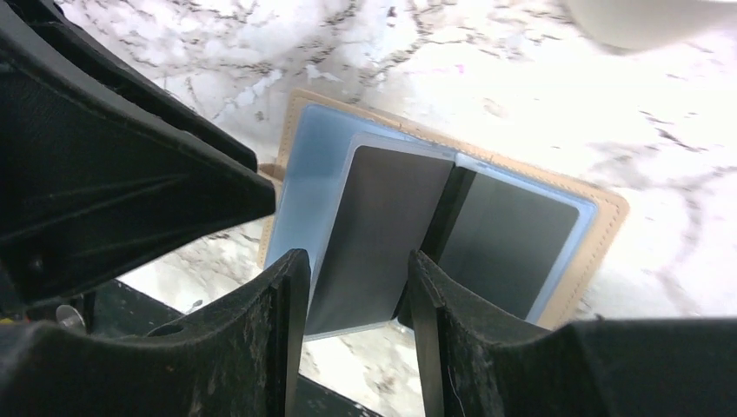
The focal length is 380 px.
- range to the card holder located at 521,234 from gripper tips (cm): 8
